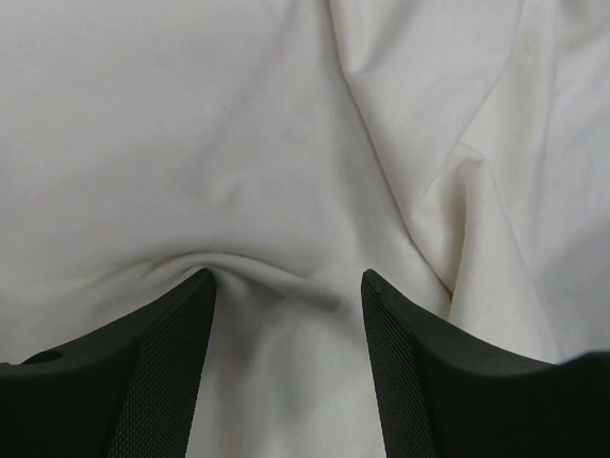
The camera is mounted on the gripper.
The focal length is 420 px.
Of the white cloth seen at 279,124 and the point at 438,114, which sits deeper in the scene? the point at 438,114
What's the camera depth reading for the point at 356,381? 18.1 centimetres
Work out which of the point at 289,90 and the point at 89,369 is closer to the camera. the point at 89,369
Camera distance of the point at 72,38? 12.5 centimetres
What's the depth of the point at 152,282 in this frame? 14.4 centimetres
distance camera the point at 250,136 14.9 centimetres
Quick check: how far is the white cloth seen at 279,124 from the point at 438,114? 7.1 centimetres
